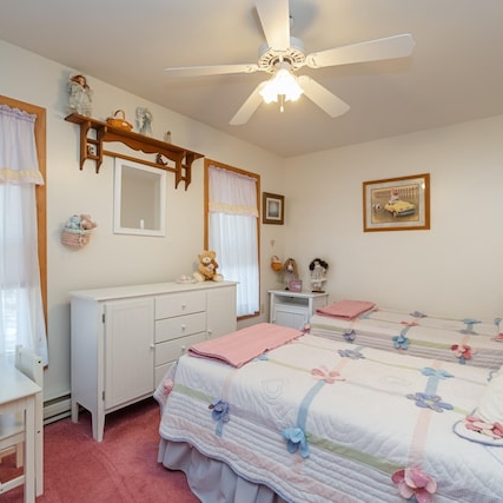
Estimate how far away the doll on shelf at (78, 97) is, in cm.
223.4
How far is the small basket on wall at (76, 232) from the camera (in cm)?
225.2
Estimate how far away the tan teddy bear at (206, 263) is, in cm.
306.3
